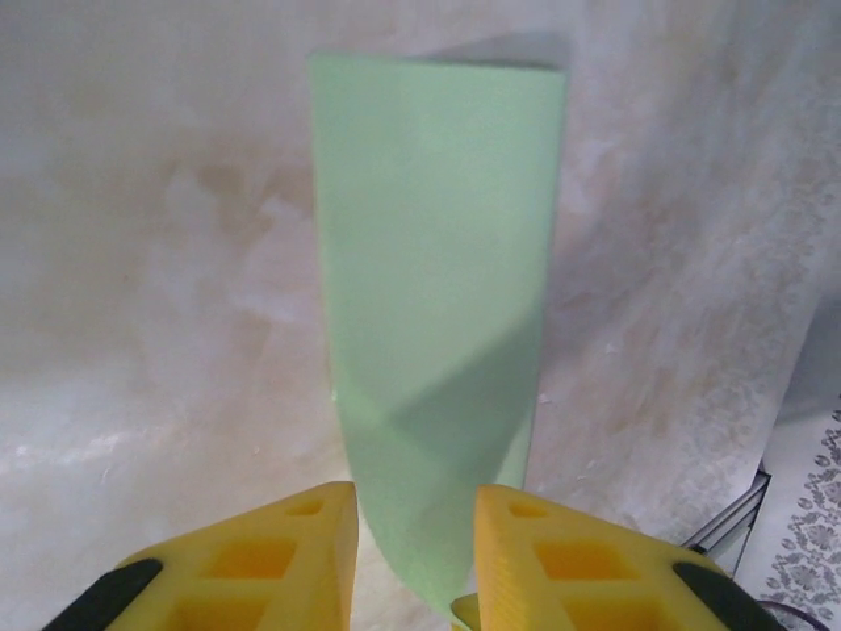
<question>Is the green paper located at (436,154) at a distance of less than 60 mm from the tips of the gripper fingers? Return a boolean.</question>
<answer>False</answer>
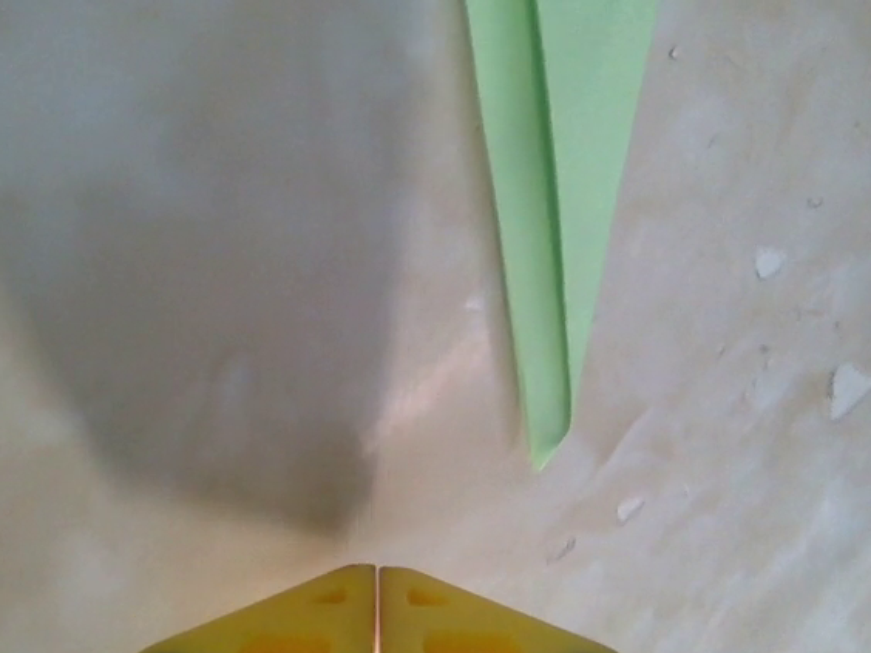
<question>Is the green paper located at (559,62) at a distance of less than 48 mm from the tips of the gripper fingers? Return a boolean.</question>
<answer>False</answer>
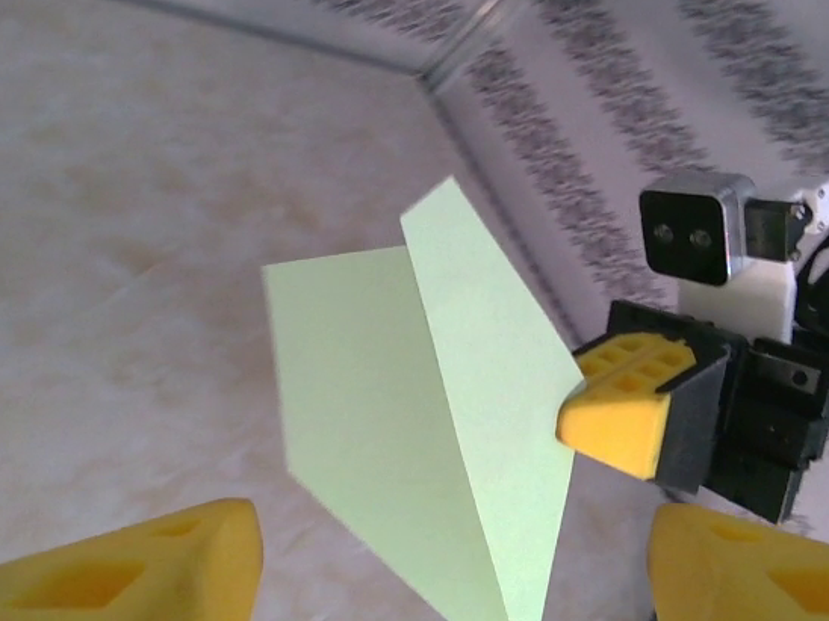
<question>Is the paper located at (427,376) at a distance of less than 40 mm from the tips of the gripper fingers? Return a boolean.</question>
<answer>False</answer>
